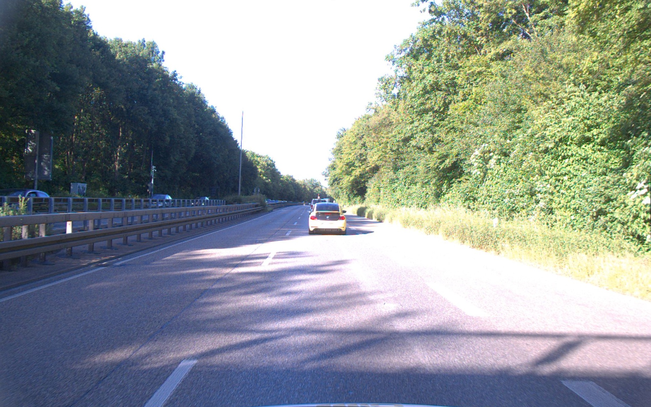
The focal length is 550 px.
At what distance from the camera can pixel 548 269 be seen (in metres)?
13.2

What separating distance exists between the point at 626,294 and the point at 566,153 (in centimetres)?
984

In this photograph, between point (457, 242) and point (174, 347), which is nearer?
point (174, 347)

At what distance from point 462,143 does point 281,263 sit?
17824 mm

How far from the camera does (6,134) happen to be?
136 feet

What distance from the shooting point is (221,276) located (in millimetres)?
11266

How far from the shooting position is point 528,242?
15.5 metres

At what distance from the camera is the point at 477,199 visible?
95.7ft

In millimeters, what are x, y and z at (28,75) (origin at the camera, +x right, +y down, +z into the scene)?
(-16970, -6655, 30705)

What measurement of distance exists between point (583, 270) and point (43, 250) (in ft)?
37.5

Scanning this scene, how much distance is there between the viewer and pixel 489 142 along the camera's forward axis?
27.5 metres

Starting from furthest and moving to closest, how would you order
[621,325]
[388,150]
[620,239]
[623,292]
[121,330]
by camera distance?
[388,150] > [620,239] > [623,292] > [621,325] > [121,330]

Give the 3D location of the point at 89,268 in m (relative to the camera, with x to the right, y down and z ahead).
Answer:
(-5.38, 1.46, 12.21)

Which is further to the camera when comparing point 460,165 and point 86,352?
point 460,165

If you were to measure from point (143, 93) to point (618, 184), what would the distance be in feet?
210

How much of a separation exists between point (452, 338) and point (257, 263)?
311 inches

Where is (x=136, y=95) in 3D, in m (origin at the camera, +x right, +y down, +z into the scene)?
(-23.92, -12.30, 67.24)

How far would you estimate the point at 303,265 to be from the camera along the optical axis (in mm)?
13245

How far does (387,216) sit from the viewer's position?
42.8 m

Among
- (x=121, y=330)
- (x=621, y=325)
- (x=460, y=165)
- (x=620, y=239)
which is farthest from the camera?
(x=460, y=165)

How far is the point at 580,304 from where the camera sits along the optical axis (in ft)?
28.4

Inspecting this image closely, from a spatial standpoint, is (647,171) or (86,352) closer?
(86,352)

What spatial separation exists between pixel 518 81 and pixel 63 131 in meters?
30.6
